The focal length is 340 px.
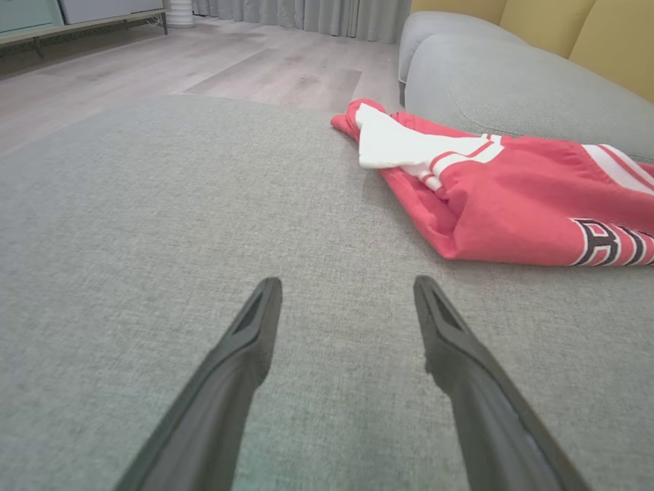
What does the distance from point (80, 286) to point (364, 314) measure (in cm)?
13.2

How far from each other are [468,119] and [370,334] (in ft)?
1.747

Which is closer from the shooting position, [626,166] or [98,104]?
[626,166]

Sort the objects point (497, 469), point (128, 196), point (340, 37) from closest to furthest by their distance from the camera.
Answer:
point (497, 469)
point (128, 196)
point (340, 37)

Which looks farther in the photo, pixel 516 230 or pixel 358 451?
pixel 516 230

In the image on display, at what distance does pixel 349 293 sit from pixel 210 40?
2848mm

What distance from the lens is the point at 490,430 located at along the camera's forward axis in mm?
57

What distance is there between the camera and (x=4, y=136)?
1089 millimetres

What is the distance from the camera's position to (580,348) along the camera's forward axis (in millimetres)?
141

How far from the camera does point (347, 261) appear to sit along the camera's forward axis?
0.175 m

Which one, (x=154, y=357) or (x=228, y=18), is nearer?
(x=154, y=357)

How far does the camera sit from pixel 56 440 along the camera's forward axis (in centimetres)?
11.2

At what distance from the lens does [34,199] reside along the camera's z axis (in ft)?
0.693

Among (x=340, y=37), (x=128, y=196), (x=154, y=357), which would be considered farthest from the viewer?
(x=340, y=37)

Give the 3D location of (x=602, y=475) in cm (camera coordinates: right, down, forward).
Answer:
(9.8, 8.2, 10.6)

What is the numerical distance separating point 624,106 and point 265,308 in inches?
32.63

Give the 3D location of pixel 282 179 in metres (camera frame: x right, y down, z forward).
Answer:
(-0.030, -0.045, 0.234)

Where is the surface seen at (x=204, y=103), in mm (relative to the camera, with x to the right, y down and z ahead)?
(-128, -149, 364)

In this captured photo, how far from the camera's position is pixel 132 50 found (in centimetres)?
201.9

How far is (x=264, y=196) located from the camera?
8.51 inches

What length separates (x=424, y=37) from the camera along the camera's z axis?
1.440 m

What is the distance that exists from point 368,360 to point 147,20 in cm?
338.8

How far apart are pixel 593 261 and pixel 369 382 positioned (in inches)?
5.62
